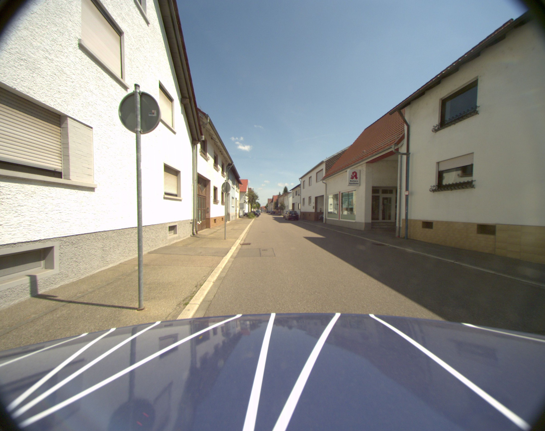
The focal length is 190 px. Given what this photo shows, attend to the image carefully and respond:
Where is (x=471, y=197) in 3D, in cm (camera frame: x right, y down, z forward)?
(730, -72, 705)

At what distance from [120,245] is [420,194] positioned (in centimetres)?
1209

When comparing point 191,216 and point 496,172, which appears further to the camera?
point 191,216

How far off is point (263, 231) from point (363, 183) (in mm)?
8416

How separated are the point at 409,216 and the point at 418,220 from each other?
61 cm

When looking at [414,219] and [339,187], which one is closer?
[414,219]

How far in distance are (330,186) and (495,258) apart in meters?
15.6

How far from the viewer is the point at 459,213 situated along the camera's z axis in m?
7.49

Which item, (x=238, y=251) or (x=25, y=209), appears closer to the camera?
(x=25, y=209)

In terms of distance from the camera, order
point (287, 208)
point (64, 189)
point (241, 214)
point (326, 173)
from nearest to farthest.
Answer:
point (64, 189), point (326, 173), point (241, 214), point (287, 208)

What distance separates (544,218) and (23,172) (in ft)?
38.5

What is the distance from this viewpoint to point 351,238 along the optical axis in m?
11.9

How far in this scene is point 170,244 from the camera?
7.77m

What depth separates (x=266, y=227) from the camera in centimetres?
1819

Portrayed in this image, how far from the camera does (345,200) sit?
57.4 ft

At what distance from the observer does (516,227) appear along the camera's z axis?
5836mm

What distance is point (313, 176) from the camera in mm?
27698

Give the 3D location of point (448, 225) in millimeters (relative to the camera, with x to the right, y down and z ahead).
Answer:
(7220, 303, 7905)

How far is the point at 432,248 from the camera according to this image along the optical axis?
27.0 feet

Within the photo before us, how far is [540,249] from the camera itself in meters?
5.32

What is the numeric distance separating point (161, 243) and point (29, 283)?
4011 mm

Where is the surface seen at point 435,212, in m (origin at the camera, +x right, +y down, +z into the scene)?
(7.19, -0.22, 8.51)

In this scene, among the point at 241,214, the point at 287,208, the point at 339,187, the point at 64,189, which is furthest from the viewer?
the point at 287,208
